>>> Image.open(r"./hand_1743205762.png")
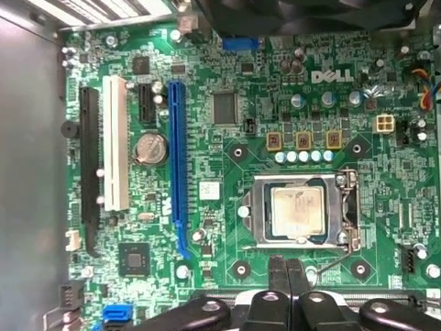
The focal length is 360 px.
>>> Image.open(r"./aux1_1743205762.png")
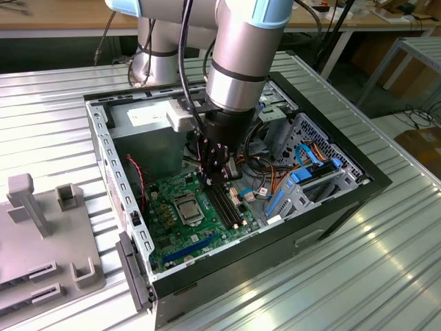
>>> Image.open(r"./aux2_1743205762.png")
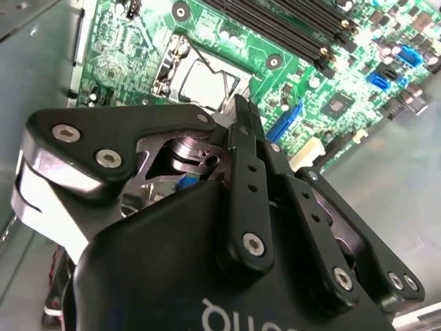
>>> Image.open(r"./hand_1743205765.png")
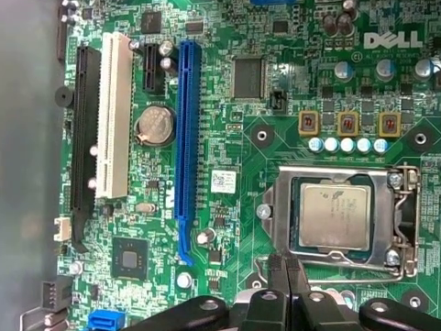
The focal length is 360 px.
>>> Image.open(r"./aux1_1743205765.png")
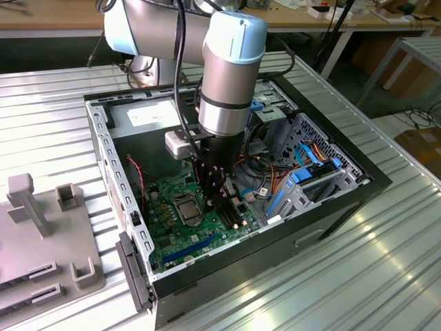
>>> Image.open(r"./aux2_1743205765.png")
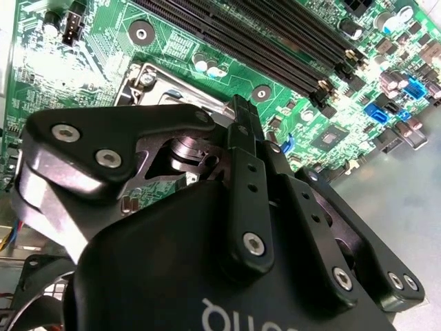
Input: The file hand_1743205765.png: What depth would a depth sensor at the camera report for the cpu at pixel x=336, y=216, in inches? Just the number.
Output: 6.7
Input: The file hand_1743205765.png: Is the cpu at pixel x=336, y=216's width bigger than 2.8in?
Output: no
